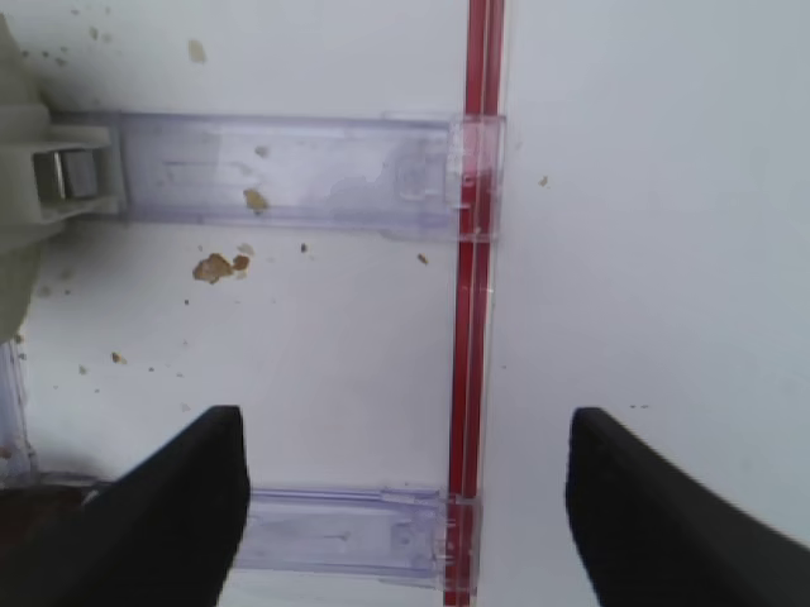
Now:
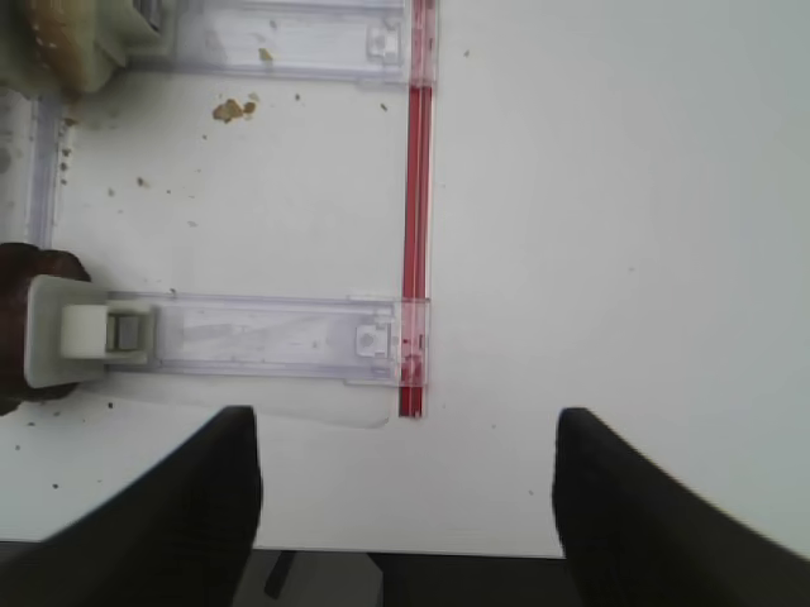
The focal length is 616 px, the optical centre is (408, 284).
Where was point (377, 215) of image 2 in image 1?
[414, 402]
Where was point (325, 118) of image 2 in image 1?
[343, 279]
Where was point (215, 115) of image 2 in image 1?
[197, 275]
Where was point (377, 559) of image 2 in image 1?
out of view
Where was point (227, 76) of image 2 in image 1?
[206, 224]
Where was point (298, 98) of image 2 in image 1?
[304, 248]
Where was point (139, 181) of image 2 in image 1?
[114, 357]
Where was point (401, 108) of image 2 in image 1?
[447, 261]
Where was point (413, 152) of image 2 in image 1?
[462, 325]
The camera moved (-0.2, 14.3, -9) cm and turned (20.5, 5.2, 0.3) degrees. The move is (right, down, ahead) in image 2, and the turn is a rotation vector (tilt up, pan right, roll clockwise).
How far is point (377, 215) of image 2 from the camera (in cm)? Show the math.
Same point in image 1: (414, 402)
Lens distortion: small
With the camera's turn undone = (414, 402) rotated by (-20.5, -5.2, -0.3) degrees = (355, 660)
Disparity in y = 660 - 215 = 445 px
Pixels from centre = 660 - 284 = 376 px
Depth = (focal length * move down - pixels from centre * move ahead) / disparity = (616 * 14.3 - 376 * (-9)) / 445 = (8808.8 - (-3384)) / 445 = 12192.8 / 445 = 27.4 cm
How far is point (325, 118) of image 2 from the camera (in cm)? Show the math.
Same point in image 1: (343, 279)
Lens distortion: small
With the camera's turn undone = (343, 279) rotated by (-20.5, -5.2, -0.3) degrees = (280, 511)
Disparity in y = 511 - 118 = 393 px
Pixels from centre = 511 - 284 = 227 px
Depth = (focal length * move down - pixels from centre * move ahead) / disparity = (616 * 14.3 - 227 * (-9)) / 393 = (8808.8 - (-2043)) / 393 = 10851.8 / 393 = 27.6 cm
